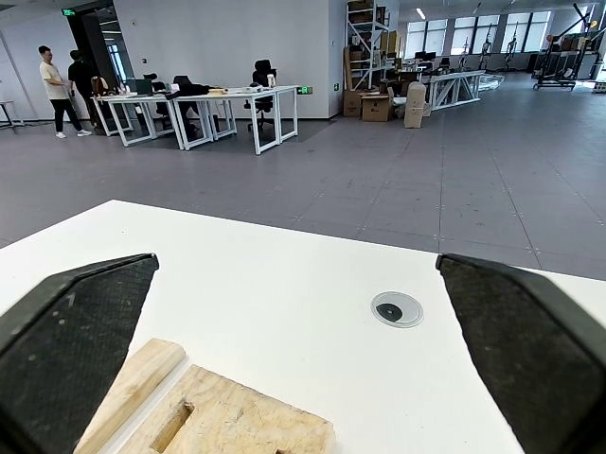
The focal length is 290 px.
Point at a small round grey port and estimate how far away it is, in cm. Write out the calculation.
Pixel: (396, 309)
Endpoints: (371, 305), (422, 313)
Apparent size = √((422 − 371)² + (313 − 305)²) = 52 px
Actual size ≈ 5.6 cm
Distance from the camera = focal length × actual size / apparent size = 290 × 5.6 / 52 = 31.2 cm
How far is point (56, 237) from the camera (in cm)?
57.0
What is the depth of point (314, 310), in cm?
33.9
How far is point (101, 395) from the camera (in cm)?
7.3
